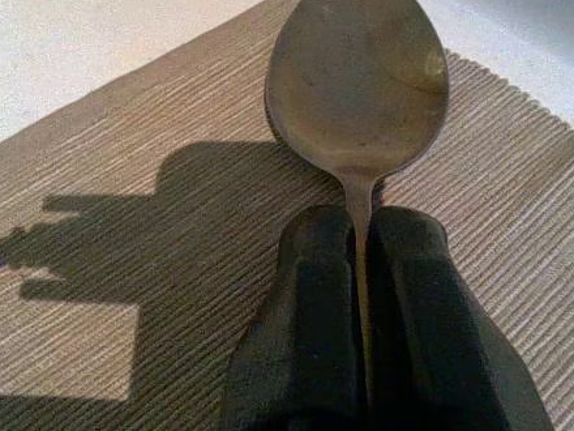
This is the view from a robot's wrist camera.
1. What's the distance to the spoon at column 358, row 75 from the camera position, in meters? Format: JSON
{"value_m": 0.13}
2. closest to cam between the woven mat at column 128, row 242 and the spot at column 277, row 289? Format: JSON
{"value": "spot at column 277, row 289"}
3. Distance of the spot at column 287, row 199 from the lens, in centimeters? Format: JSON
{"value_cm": 11}
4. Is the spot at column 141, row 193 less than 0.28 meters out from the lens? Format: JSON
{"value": true}
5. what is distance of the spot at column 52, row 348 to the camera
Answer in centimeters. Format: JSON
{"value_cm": 10}
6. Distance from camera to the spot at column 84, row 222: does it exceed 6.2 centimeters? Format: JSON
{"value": true}
